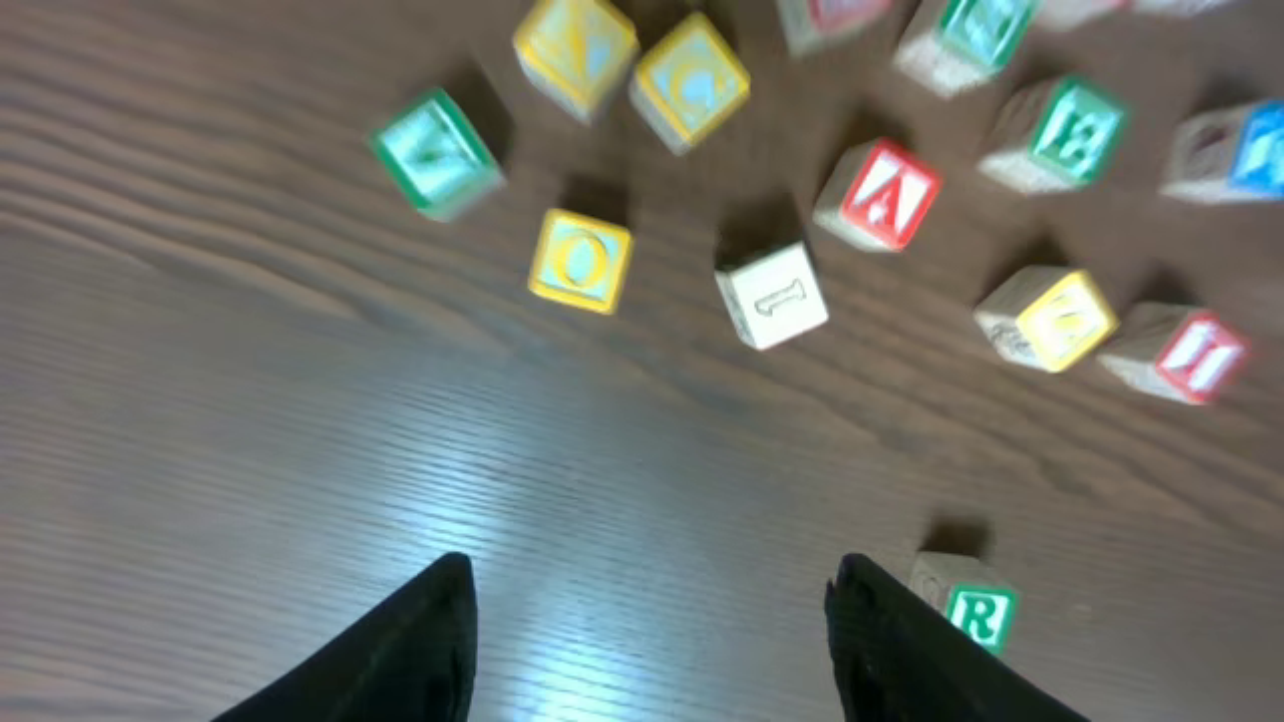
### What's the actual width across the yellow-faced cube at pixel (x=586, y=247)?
1.2 inches

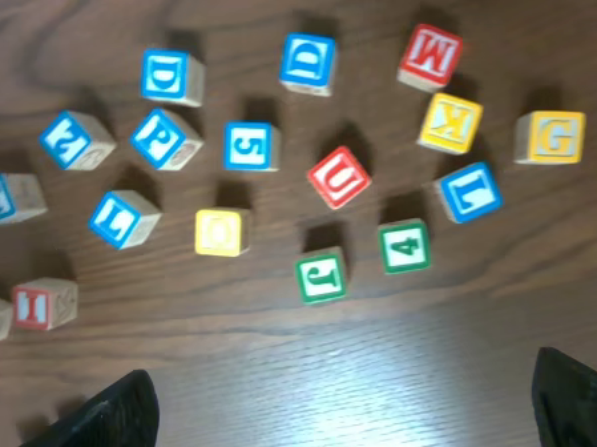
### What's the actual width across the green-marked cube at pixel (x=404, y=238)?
1.2 inches

